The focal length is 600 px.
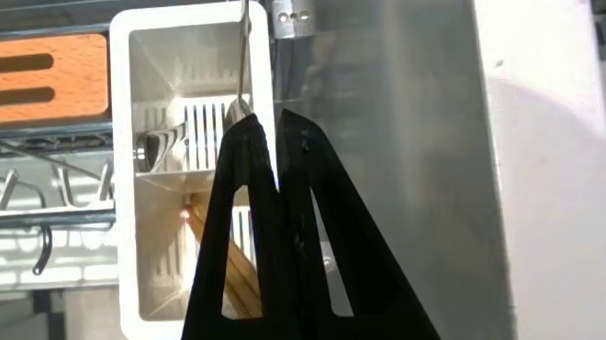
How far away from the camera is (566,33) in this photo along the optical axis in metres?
0.094

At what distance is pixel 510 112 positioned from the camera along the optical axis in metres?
0.093

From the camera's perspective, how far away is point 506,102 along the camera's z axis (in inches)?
3.67

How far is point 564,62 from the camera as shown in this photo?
93 millimetres

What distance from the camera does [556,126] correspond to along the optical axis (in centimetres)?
9.3

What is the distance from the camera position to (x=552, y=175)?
95 millimetres

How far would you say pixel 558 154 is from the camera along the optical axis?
0.307 feet
